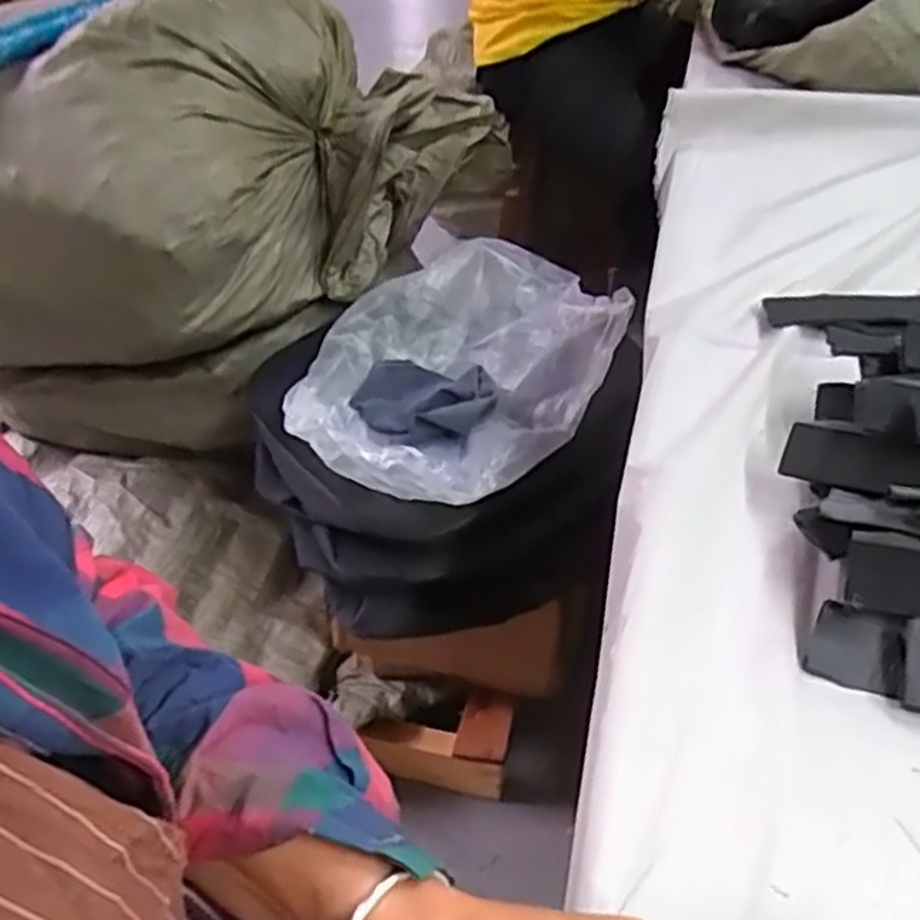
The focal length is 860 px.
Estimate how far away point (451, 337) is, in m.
0.991
